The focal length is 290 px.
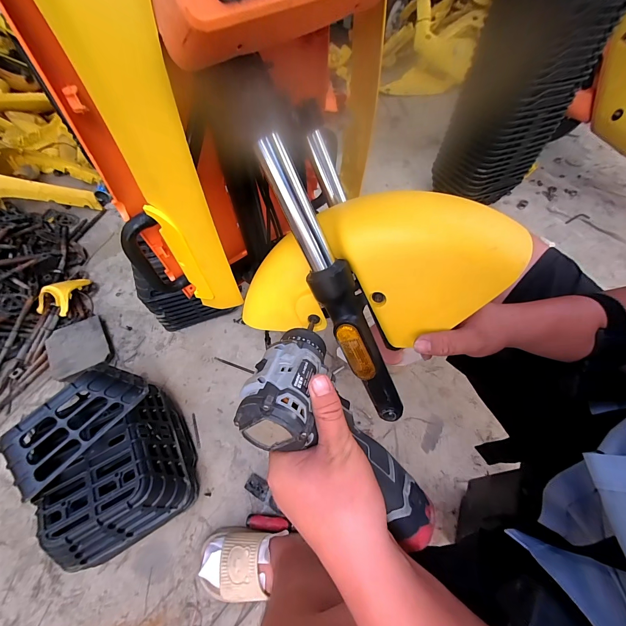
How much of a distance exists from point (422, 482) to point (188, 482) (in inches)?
22.50

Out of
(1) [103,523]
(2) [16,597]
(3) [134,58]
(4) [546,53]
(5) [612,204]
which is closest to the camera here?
(3) [134,58]

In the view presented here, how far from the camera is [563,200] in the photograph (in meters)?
1.55

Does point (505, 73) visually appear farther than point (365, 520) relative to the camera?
Yes

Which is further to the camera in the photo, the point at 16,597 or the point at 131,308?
the point at 131,308

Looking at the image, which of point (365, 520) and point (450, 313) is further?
point (450, 313)

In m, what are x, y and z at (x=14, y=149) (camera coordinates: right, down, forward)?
(-1.418, -0.778, 1.388)

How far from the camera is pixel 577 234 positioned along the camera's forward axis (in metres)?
1.38

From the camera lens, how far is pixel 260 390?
22.0cm

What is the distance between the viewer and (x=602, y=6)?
0.93 metres

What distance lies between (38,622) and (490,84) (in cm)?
193.6

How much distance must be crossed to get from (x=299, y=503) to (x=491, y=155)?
1.47 meters

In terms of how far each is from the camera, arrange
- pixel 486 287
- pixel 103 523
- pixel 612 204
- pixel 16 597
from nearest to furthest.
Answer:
pixel 486 287, pixel 103 523, pixel 16 597, pixel 612 204

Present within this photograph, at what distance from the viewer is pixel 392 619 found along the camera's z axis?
0.574 feet

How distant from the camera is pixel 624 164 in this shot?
72.92 inches

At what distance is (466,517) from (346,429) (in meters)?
0.66

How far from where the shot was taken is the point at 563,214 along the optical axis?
1.48m

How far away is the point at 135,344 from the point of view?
3.227ft

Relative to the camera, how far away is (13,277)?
1042mm

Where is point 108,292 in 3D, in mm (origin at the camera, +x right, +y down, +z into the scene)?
(-777, -76, 1109)

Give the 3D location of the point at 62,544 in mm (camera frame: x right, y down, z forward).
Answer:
(-447, 413, 522)

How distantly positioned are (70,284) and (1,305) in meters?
0.21

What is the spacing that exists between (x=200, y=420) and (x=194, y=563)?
316mm
